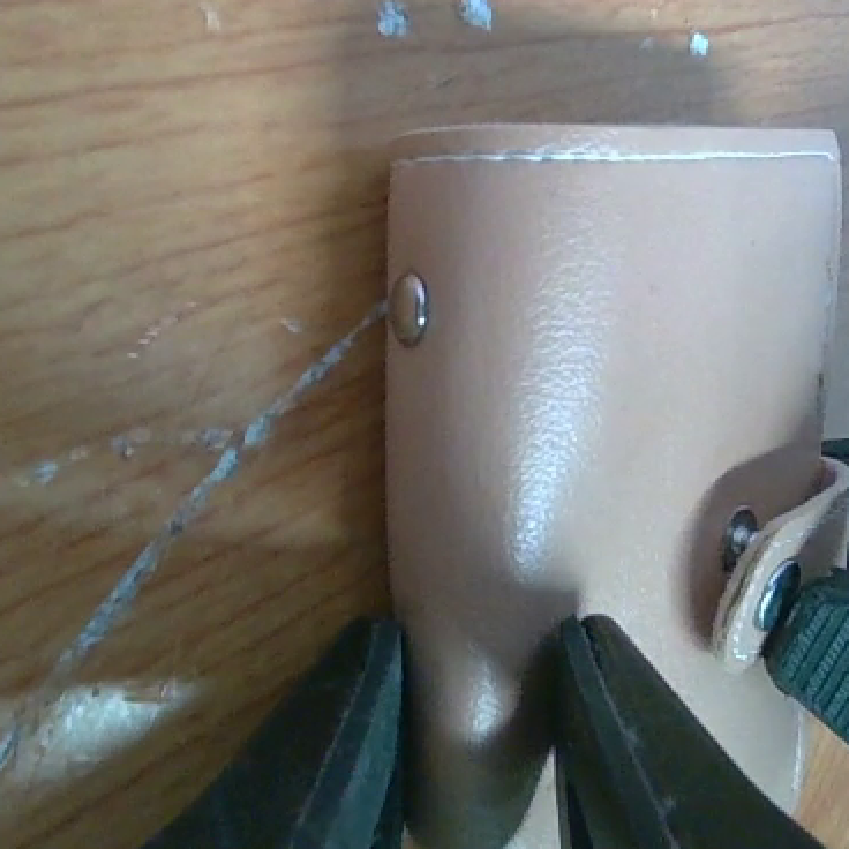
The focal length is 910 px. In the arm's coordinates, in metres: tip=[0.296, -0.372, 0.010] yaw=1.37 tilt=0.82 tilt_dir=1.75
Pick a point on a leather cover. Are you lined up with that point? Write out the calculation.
Leather cover: pixel (610, 386)
Where the gripper would land if it went straight down: (473, 672)
Gap right in the picture ≈ 0.008 m
Gap up in the picture ≈ 0.031 m
Picture right, in the arm's axes = (cos(yaw), sin(yaw)) = (cos(1.37), sin(1.37)) = (0.199, 0.980)
Picture up, in the arm's axes = (-sin(yaw), cos(yaw)) = (-0.980, 0.199)
Move = gap right × picture right + gap up × picture up = 0.008 × (0.199, 0.980) + 0.031 × (-0.980, 0.199) = (-0.029, 0.014) m
New position = tip + move = (0.296, -0.372) + (-0.029, 0.014) = (0.267, -0.358) m
Length of the move = √((-0.029)² + 0.014²) = 0.032 m
Lined up (within 0.02 m)? 0.032 ≥ 0.02, so no
